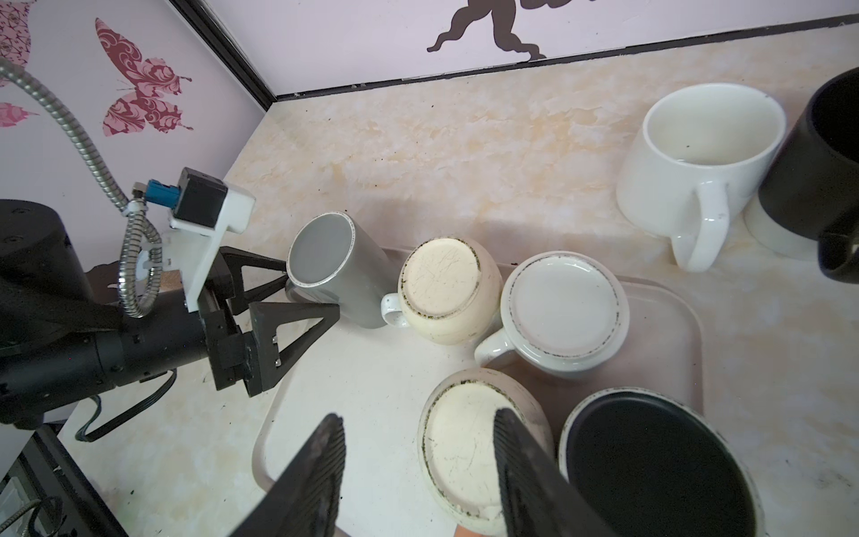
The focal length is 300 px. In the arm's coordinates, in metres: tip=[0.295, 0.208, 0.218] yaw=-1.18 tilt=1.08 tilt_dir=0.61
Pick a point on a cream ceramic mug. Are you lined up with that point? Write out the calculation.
Cream ceramic mug: at (445, 299)
Spot straight below the gripper: (482, 442)
Offset right in the picture ≈ -0.016 m
Offset up in the picture ≈ 0.089 m
Picture right, in the arm's axes = (cos(yaw), sin(yaw)) = (cos(-1.18), sin(-1.18)) = (0.381, -0.925)
Picture up, in the arm's axes = (-sin(yaw), cos(yaw)) = (0.925, 0.381)
Move = offset right × picture right + offset up × picture up = -0.016 × (0.381, -0.925) + 0.089 × (0.925, 0.381) = (0.076, 0.049) m
Goal = tip + move = (0.295, 0.208) + (0.076, 0.049) = (0.371, 0.257) m
Distance to move = √(0.076² + 0.049²) = 0.090 m
Lined up (within 0.02 m)? 0.090 ≥ 0.02, so no
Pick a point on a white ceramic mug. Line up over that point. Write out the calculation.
White ceramic mug: at (711, 133)
Spot straight below the gripper: (482, 442)
Offset right in the picture ≈ 0.219 m
Offset up in the picture ≈ 0.215 m
Picture right, in the arm's axes = (cos(yaw), sin(yaw)) = (cos(-1.18), sin(-1.18)) = (0.381, -0.925)
Picture up, in the arm's axes = (-sin(yaw), cos(yaw)) = (0.925, 0.381)
Move = offset right × picture right + offset up × picture up = 0.219 × (0.381, -0.925) + 0.215 × (0.925, 0.381) = (0.282, -0.121) m
Goal = tip + move = (0.295, 0.208) + (0.282, -0.121) = (0.577, 0.087) m
Distance to move = √(0.282² + (-0.121)²) = 0.307 m
Lined up to begin with (within 0.02 m)? 0.307 ≥ 0.02, so no
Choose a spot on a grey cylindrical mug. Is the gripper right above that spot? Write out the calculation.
Grey cylindrical mug: at (341, 271)
Spot straight below the gripper: (482, 442)
Offset right in the picture ≈ -0.100 m
Offset up in the picture ≈ 0.119 m
Picture right, in the arm's axes = (cos(yaw), sin(yaw)) = (cos(-1.18), sin(-1.18)) = (0.381, -0.925)
Picture up, in the arm's axes = (-sin(yaw), cos(yaw)) = (0.925, 0.381)
Move = offset right × picture right + offset up × picture up = -0.100 × (0.381, -0.925) + 0.119 × (0.925, 0.381) = (0.072, 0.138) m
Goal = tip + move = (0.295, 0.208) + (0.072, 0.138) = (0.367, 0.346) m
Distance to move = √(0.072² + 0.138²) = 0.156 m
Lined up (within 0.02 m)? 0.156 ≥ 0.02, so no
